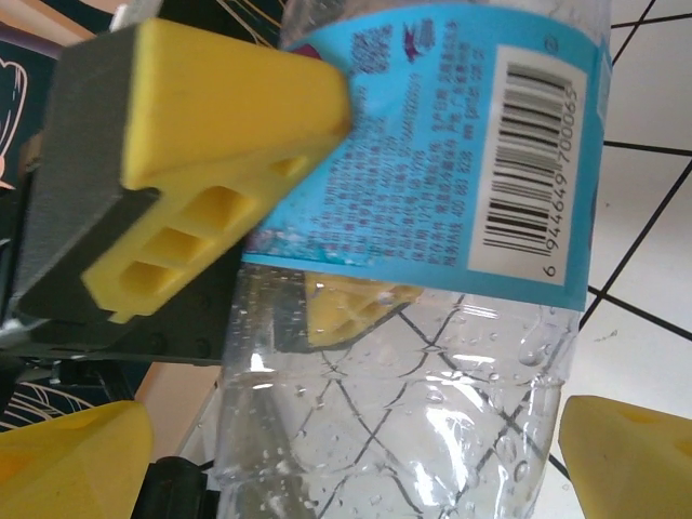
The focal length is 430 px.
In a per-half count of items, which half's total, right or left, does the barcode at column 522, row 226 add to?
Answer: right
If the barcode were mistakenly moved to exactly where the bottle at column 383, row 397 is, would it shift to the right or left?
Answer: left
Were the photo printed and hung upside down on a wall, which of the bottle at column 383, row 397 or the barcode would be seen nearer the floor?
Answer: the barcode
In a coordinate system for this image where y increases upward, would the barcode get a higher y value than the bottle at column 383, row 397?
Answer: yes
